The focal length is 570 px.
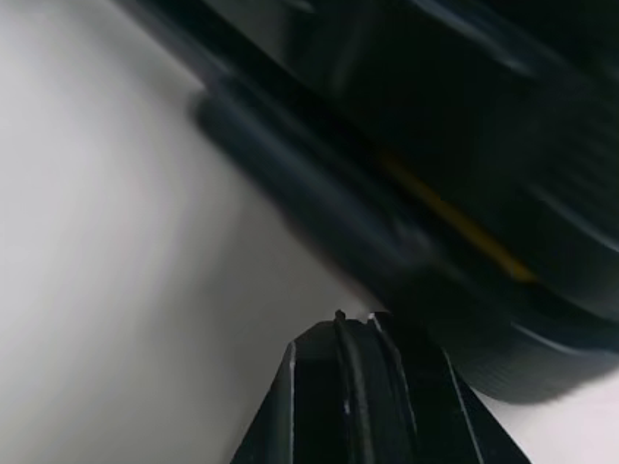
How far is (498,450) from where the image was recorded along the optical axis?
0.062m

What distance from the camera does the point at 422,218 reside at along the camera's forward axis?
0.244 ft

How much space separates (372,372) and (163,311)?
49 millimetres

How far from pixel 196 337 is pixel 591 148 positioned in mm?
68

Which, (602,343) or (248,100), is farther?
(248,100)

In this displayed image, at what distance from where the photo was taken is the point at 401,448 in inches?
2.35

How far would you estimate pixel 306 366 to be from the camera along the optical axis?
7.0 cm

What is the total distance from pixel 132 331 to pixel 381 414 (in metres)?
0.055

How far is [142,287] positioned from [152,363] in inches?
0.59

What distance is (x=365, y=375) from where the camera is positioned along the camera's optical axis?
67mm

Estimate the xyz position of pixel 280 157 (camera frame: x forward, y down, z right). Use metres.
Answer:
(0.088, -0.011, -0.005)

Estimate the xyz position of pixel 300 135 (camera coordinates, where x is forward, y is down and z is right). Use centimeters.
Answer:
(8.6, -1.4, -0.1)

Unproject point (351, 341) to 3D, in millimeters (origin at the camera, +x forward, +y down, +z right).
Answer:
(71, 14, 5)

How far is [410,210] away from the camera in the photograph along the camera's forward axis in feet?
0.248

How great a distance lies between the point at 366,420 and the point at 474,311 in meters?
0.020

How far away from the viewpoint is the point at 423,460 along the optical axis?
58 millimetres

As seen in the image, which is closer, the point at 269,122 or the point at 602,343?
the point at 602,343

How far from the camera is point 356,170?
8.0cm

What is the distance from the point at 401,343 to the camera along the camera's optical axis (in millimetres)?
71
